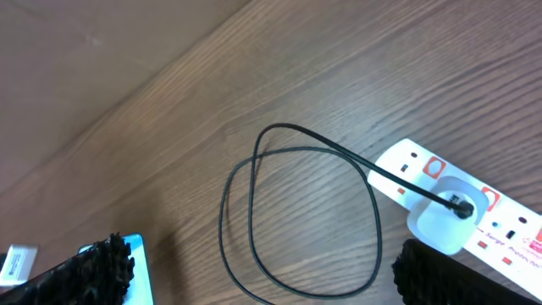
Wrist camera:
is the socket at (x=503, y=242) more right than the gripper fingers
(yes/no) Yes.
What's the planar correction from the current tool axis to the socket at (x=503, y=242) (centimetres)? 22.0 to the right, then 11.3 down
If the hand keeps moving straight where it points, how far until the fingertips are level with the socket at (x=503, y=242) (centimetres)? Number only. 12.7
